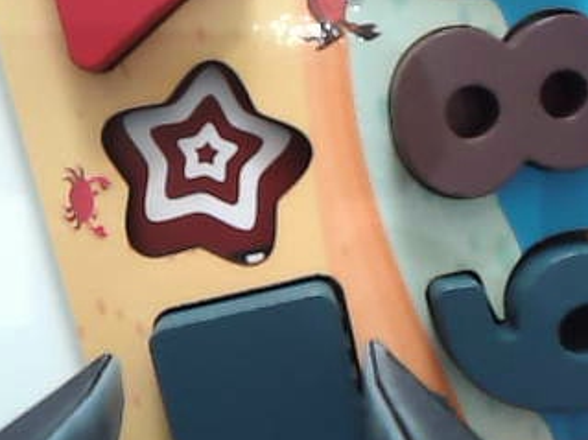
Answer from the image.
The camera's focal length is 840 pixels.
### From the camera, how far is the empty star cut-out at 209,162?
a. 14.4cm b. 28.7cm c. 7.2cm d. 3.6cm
a

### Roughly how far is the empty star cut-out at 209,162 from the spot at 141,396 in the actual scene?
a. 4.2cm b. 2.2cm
a

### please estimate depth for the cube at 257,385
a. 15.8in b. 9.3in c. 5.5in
c

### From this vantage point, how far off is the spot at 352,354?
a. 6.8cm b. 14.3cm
b

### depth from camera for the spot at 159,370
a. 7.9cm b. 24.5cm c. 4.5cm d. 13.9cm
d

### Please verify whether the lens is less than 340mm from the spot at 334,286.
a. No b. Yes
b

